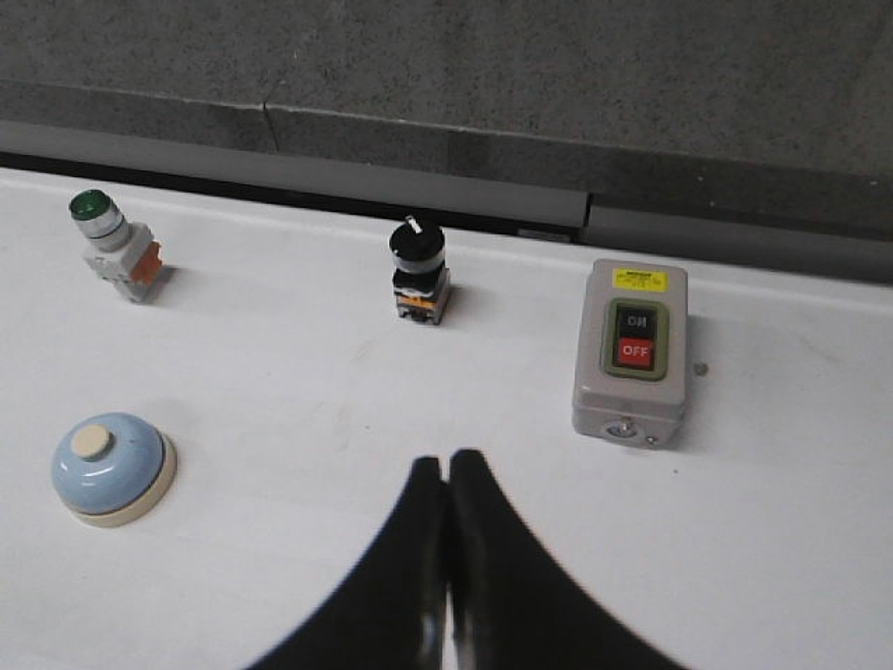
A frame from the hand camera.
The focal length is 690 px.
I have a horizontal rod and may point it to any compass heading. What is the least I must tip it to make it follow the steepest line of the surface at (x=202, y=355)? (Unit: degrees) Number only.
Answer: 0
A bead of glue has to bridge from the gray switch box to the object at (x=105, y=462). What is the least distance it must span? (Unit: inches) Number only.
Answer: 9.2
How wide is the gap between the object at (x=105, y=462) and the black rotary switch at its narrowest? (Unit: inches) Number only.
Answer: 6.3
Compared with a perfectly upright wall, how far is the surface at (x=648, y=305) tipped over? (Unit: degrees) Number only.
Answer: 85
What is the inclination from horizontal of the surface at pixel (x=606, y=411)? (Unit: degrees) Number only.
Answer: 86
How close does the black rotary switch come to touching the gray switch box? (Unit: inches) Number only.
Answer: 3.4
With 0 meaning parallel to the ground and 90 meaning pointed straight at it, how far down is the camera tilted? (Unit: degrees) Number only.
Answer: 54
